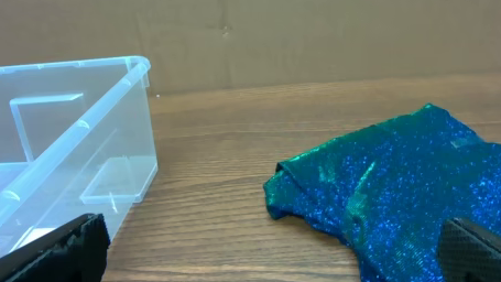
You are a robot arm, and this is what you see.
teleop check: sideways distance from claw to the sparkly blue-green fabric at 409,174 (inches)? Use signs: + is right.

4.9

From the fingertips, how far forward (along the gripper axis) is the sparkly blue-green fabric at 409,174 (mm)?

200

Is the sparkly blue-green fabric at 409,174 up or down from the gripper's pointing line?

down

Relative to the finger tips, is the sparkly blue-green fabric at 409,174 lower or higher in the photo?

higher

